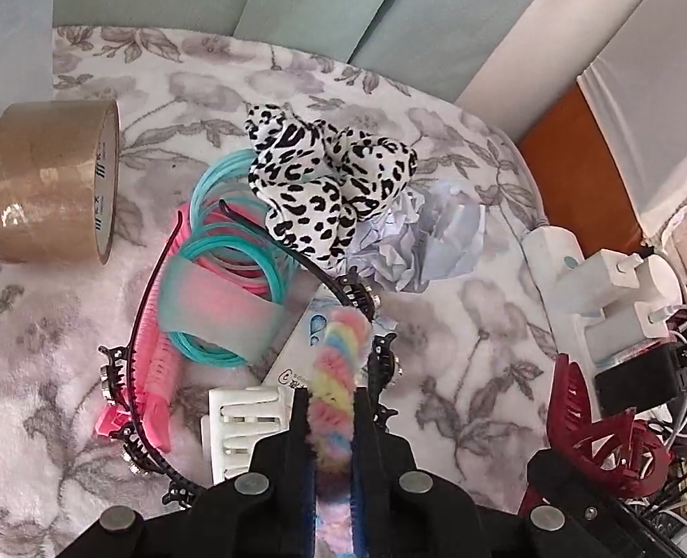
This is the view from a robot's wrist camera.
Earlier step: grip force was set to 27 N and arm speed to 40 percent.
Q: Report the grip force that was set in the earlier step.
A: The grip force was set to 27 N.
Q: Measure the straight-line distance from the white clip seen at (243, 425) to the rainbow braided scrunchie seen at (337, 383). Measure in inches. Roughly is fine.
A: About 3 inches apart.
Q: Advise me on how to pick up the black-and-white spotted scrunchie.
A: Pinch a fold of its soft fabric and lift it slowly so it doesn't drag the things beside it.
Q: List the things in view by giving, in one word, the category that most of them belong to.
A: Accessories
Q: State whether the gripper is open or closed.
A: The gripper is closed around a fuzzy, pastel-striped item.
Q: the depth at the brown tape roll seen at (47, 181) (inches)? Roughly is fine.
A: The camera is 6 inches from the brown tape roll seen at (47, 181).
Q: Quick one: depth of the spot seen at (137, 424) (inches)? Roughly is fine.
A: Around 6 inches.
